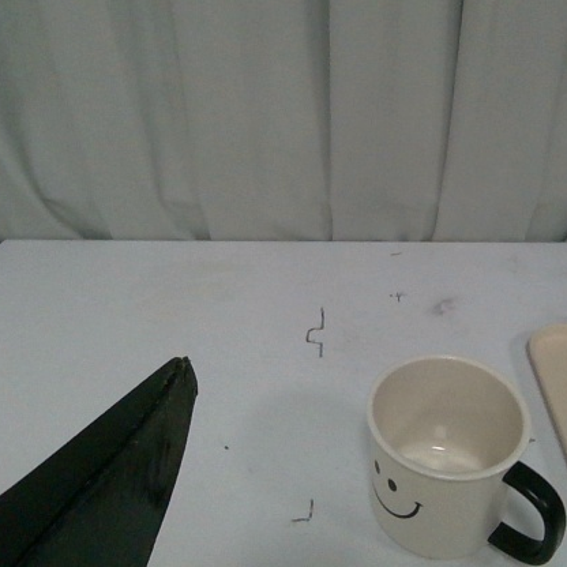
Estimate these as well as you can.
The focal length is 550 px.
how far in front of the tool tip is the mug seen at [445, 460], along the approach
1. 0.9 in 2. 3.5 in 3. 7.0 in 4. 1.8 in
3
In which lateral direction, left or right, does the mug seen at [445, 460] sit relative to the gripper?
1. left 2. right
2
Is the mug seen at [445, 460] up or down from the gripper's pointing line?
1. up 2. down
2
